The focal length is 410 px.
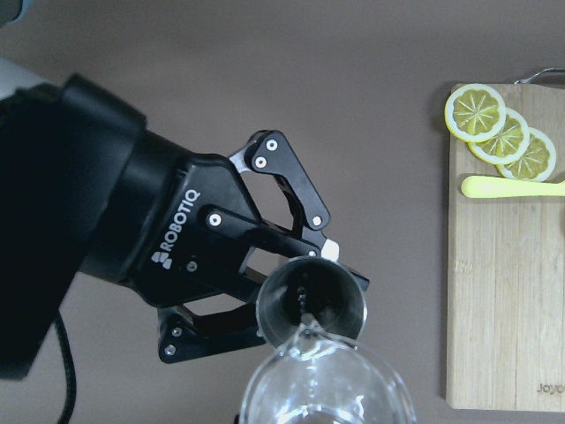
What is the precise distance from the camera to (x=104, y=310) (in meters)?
0.44

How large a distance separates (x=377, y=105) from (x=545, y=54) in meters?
0.18

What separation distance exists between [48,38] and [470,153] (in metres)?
0.47

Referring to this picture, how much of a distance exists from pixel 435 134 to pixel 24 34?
460 millimetres

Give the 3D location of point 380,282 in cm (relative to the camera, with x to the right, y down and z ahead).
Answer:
(10.2, 7.5, 43.0)

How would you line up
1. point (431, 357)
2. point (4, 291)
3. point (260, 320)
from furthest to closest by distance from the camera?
1. point (431, 357)
2. point (260, 320)
3. point (4, 291)

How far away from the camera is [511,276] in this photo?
407mm

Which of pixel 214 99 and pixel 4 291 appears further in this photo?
pixel 214 99

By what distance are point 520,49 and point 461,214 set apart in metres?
0.18

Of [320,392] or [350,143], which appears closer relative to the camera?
[320,392]

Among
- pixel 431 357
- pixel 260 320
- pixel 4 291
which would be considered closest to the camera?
pixel 4 291

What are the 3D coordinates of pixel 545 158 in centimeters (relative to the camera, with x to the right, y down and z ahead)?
(25.7, -5.1, 40.1)

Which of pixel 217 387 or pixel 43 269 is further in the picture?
pixel 217 387

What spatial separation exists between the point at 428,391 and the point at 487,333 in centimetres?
8.7

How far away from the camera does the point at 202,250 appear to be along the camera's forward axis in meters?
0.19

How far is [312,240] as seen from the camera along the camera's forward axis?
0.675ft

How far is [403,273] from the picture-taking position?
0.43 meters

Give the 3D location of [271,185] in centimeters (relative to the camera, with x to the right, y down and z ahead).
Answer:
(-1.3, -2.7, 43.6)

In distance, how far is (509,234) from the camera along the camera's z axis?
407mm

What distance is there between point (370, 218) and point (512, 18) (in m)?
0.26

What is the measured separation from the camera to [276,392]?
0.12 metres

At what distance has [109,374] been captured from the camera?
0.44 m

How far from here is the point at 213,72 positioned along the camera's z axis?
43.9 centimetres
